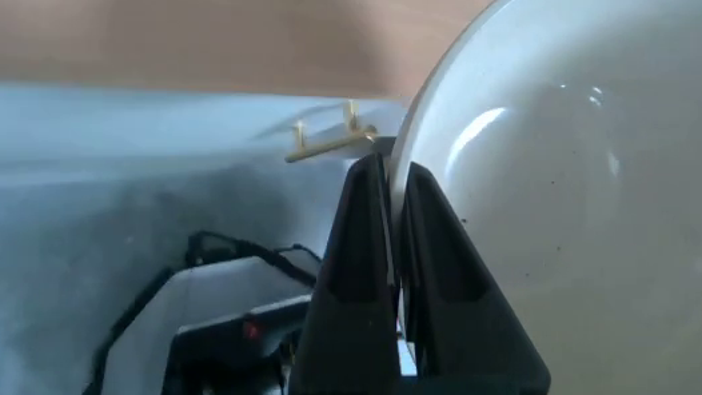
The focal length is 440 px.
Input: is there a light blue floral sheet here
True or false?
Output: False.
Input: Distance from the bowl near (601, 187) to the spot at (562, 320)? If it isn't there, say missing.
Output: About 5.1 cm.
